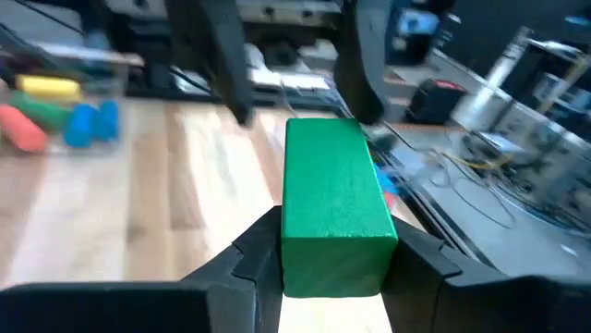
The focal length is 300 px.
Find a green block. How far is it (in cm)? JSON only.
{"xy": [339, 240], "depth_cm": 7.6}
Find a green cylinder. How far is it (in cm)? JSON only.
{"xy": [48, 115], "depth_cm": 38.0}
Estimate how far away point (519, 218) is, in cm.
243.9
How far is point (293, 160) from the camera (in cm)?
9.9
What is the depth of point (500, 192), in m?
2.68
